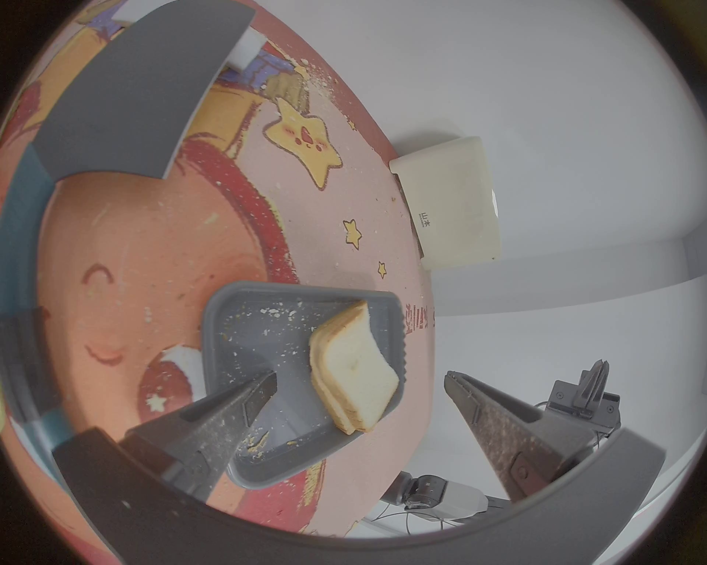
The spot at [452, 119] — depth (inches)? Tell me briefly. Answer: Roughly 12.4 inches.
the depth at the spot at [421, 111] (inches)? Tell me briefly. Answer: That's 11.9 inches.
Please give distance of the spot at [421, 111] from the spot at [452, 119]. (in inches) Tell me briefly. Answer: Approximately 3.2 inches.
